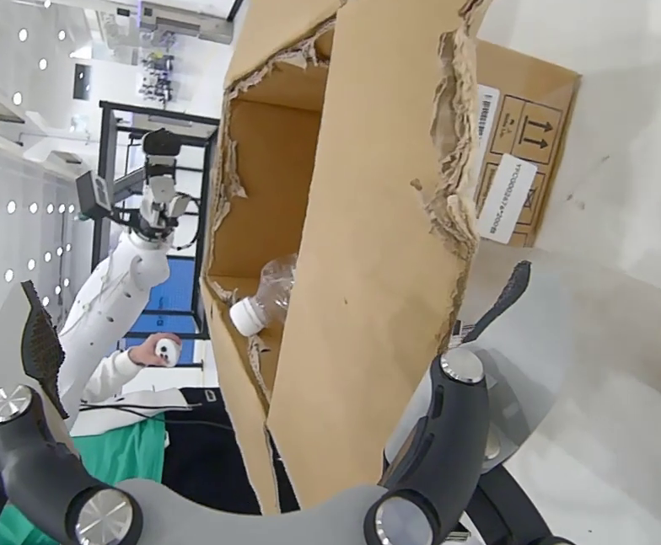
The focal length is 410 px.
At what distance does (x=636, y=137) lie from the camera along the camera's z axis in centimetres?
23.4

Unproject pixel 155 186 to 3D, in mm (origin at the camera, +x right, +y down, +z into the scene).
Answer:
(-274, -127, 582)

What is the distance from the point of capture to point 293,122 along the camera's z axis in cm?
45.7

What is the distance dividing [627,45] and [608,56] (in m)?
0.011

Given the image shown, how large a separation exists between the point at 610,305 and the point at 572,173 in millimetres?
82

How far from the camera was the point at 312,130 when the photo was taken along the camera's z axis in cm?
47.0

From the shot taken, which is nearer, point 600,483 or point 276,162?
point 600,483

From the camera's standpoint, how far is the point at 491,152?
25.9 centimetres

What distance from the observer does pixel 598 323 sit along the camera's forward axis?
0.253 m

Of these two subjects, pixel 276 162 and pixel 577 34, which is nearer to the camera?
pixel 577 34

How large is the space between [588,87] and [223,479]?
0.834 m

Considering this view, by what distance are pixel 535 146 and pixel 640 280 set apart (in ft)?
0.317

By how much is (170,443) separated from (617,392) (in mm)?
800

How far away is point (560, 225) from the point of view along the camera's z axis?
0.904 ft

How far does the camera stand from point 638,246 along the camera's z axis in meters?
0.234

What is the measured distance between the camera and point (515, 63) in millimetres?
247

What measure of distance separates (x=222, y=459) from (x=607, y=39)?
86.0 centimetres

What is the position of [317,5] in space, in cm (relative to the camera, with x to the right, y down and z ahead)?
(-0.9, -15.7, 23.1)

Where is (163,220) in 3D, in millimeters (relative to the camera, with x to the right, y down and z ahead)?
(-270, -78, 604)

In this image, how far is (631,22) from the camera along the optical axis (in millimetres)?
234
